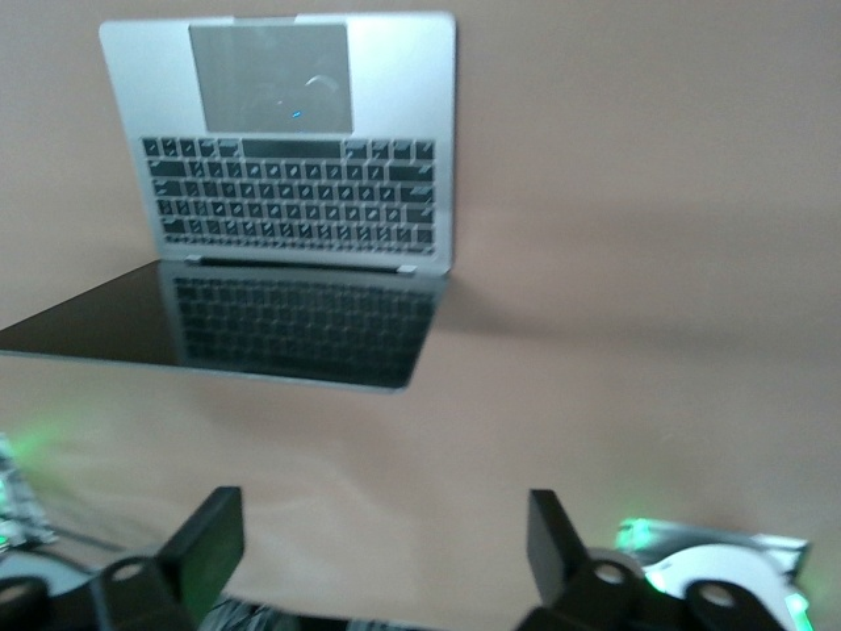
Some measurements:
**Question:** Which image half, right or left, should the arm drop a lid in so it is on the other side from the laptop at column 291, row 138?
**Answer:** right

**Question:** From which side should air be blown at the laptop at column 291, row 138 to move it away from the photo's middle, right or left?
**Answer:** right

